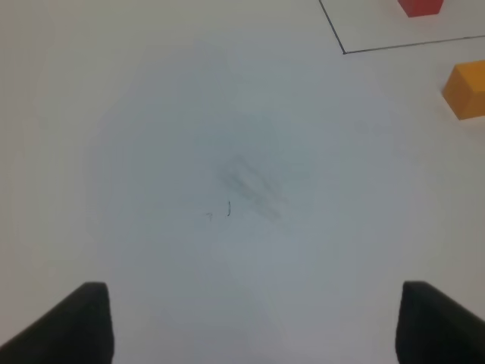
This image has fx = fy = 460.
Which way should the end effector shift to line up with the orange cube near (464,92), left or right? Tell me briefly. Right for the orange cube near (464,92).
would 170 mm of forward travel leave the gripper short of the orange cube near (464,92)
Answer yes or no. Yes
